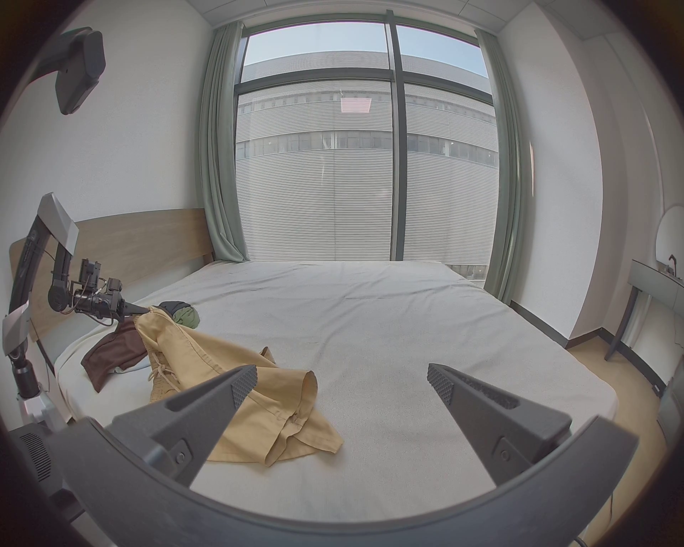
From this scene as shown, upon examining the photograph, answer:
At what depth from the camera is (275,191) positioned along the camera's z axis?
1.448 m

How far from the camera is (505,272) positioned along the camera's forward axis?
1.295 meters

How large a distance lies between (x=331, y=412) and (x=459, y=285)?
960 millimetres

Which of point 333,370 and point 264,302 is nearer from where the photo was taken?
point 333,370

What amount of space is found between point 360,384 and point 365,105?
1882 millimetres

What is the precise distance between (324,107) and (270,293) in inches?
61.50

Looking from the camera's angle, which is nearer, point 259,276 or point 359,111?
point 259,276

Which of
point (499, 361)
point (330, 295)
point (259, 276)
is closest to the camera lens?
point (499, 361)

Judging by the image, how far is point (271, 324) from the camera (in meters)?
0.609

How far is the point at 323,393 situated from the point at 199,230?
1578mm

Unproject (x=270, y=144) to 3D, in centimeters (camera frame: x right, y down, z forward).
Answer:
(-60.9, -110.3, 132.3)

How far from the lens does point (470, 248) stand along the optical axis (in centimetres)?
144.5

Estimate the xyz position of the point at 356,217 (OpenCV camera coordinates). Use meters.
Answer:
(0.127, -0.467, 1.514)

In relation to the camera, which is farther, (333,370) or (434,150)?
(434,150)

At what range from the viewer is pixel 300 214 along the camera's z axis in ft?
4.948

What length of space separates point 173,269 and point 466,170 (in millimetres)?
2446

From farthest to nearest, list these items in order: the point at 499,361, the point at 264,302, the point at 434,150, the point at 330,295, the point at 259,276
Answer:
the point at 434,150, the point at 259,276, the point at 330,295, the point at 264,302, the point at 499,361

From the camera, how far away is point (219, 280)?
1.014 m

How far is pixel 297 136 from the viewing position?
4.293 ft

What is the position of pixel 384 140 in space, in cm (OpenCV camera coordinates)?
(36.5, -110.9, 131.6)

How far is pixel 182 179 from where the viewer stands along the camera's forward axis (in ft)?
3.518

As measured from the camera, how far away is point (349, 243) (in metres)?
1.574

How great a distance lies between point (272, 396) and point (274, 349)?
191mm
